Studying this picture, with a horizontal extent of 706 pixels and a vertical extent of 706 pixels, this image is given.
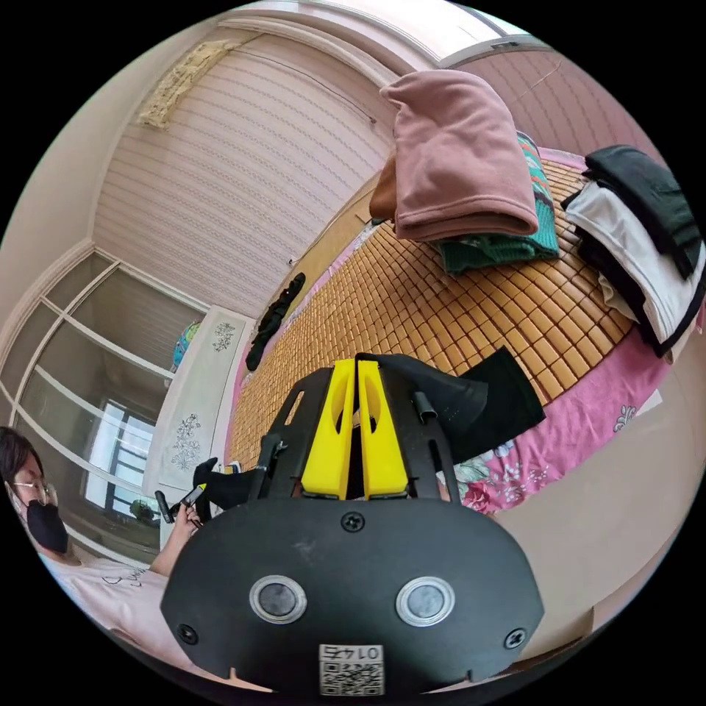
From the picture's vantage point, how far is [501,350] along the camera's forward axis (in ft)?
0.716

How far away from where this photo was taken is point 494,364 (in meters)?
0.219
